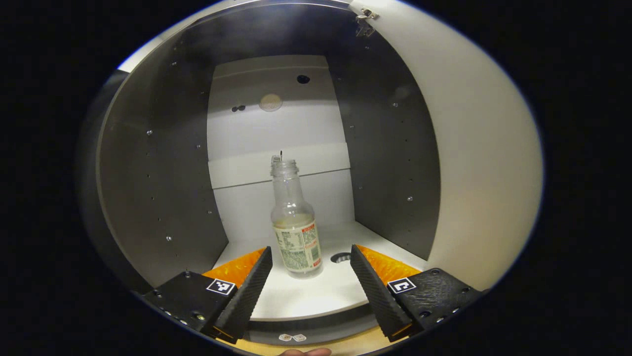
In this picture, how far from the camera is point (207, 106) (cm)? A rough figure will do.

30

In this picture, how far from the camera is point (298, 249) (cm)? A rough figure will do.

18

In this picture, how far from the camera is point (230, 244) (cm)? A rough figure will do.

31

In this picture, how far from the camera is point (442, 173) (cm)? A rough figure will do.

14

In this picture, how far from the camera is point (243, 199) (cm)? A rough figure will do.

33

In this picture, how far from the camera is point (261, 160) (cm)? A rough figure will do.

34

